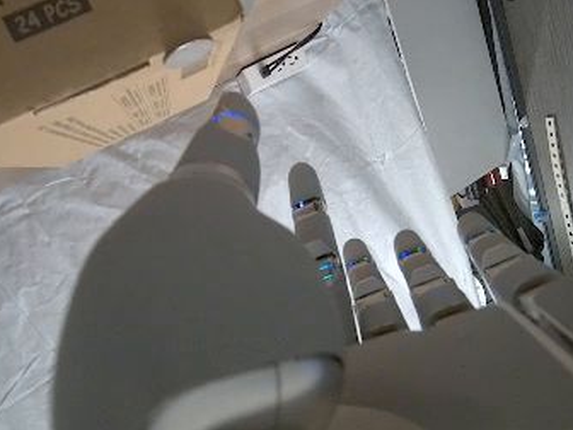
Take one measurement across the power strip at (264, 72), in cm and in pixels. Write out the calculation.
Real size: about 14.0 cm
Edges: (241, 85), (304, 53)
Size in the image = sqrt((304 - 241)^2 + (85 - 53)^2) = 71 px
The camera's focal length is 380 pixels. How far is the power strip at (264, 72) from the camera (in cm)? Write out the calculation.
Distance from the camera = focal length * real size / size in the image = 380 * 14.0 / 71 = 74.9 cm
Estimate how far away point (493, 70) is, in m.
1.68
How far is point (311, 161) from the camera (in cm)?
85.8
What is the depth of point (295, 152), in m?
0.85
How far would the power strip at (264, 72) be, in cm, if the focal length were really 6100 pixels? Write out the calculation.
Distance from the camera = focal length * real size / size in the image = 6100 * 14.0 / 71 = 1202.8 cm
